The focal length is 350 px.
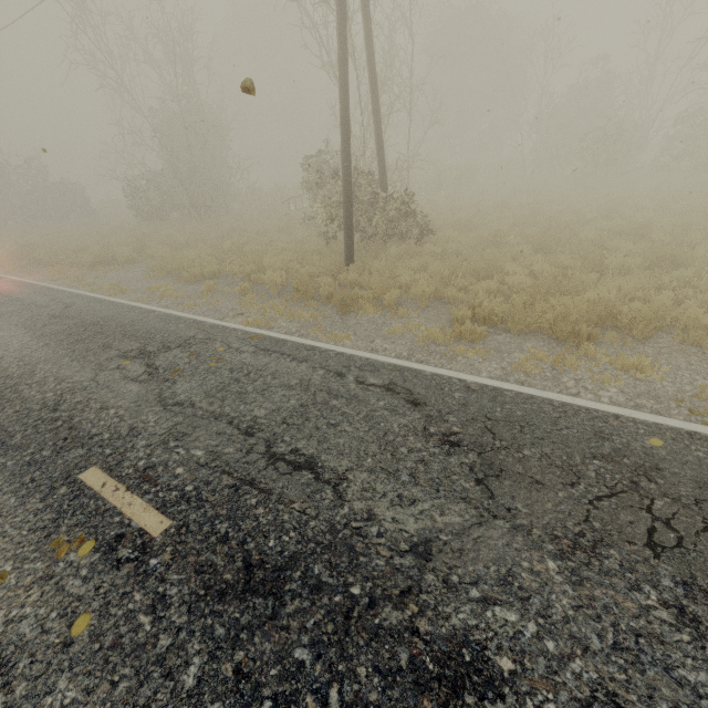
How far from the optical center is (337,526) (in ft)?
10.1

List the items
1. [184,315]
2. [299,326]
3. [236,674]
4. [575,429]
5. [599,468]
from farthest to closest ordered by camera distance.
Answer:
1. [184,315]
2. [299,326]
3. [575,429]
4. [599,468]
5. [236,674]

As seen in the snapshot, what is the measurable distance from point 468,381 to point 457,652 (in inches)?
127

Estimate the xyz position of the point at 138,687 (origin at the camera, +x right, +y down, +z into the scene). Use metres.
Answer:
(-1.36, 2.11, 2.24)

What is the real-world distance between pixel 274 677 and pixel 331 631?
413 mm

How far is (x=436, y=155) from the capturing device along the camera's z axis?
34656mm

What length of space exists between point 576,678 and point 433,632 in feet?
2.72

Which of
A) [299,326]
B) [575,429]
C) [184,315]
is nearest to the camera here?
[575,429]

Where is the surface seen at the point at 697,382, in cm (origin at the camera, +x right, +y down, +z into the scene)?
(455, 37, 469)

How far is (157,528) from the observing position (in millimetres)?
3219

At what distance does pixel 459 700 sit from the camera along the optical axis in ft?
6.68

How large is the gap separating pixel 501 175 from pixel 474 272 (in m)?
22.5

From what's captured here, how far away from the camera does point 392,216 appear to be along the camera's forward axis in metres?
11.7

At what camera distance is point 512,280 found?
774 cm

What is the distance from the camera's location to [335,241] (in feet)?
43.7

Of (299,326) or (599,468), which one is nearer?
(599,468)

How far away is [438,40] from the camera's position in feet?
101

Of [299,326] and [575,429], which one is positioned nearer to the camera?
[575,429]

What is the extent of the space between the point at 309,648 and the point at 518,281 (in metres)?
7.31

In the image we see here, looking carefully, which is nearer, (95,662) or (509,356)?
(95,662)

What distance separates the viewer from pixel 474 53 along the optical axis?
2895 centimetres

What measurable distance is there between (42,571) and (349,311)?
6.07 m
